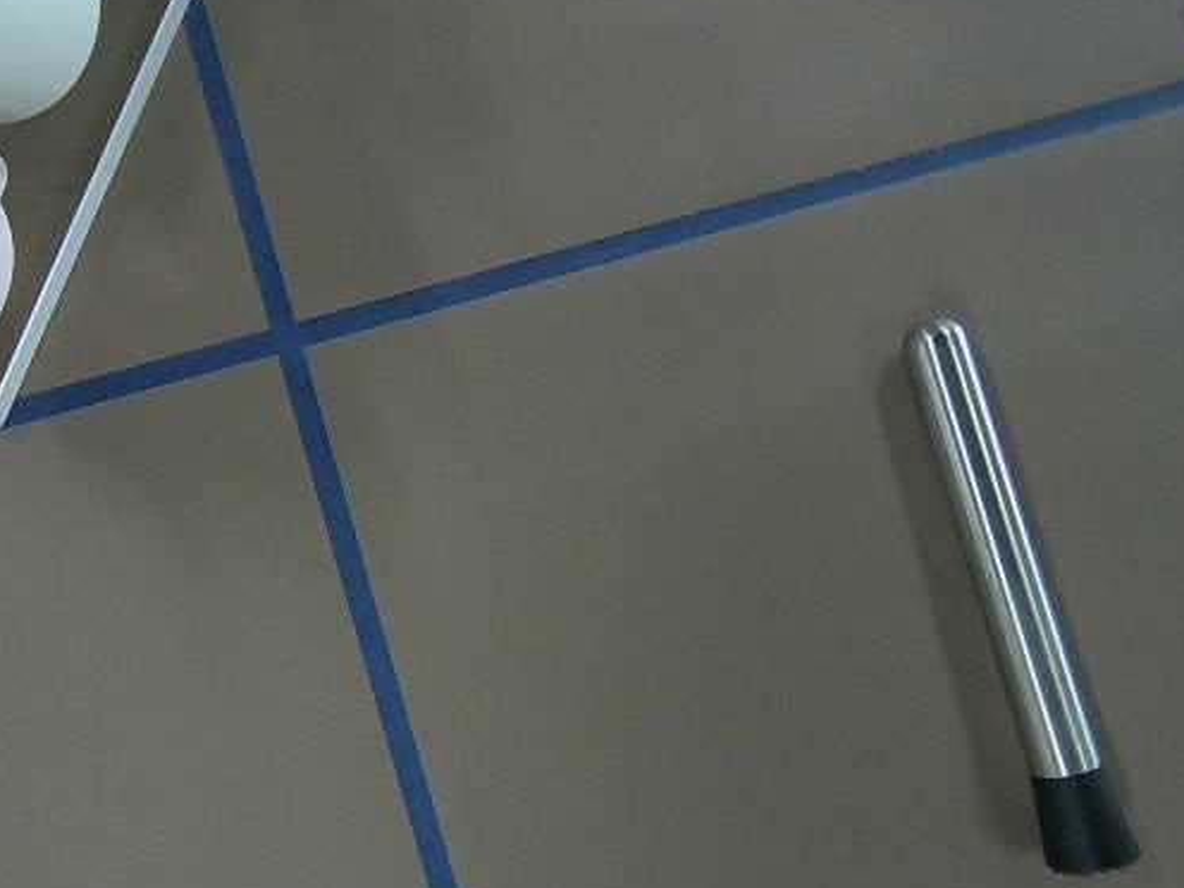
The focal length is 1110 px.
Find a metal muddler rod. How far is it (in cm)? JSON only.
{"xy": [1087, 834], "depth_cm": 39.9}
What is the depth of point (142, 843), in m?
0.400
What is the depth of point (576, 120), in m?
0.434
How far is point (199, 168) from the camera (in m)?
0.423
